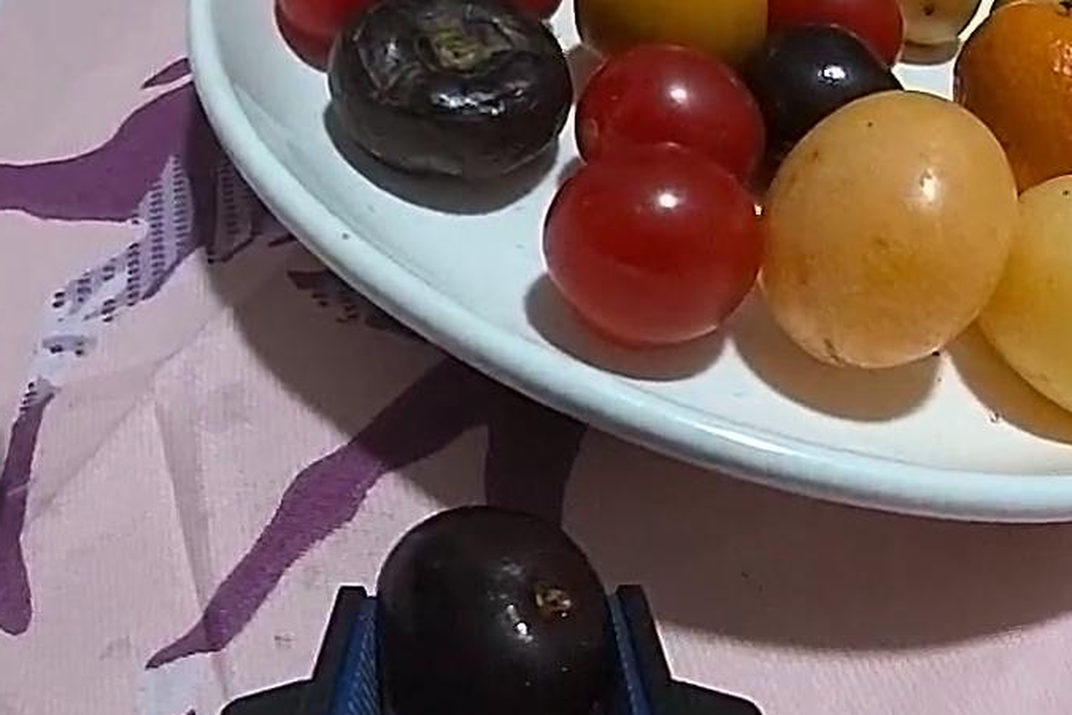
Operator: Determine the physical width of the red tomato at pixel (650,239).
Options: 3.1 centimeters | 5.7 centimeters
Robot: 3.1 centimeters
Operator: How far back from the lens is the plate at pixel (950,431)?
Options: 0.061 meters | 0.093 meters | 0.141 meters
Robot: 0.141 meters
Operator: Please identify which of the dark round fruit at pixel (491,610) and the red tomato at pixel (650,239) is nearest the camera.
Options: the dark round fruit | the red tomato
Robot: the dark round fruit
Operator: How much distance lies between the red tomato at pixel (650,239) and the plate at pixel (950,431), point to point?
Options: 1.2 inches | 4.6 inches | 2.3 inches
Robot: 2.3 inches
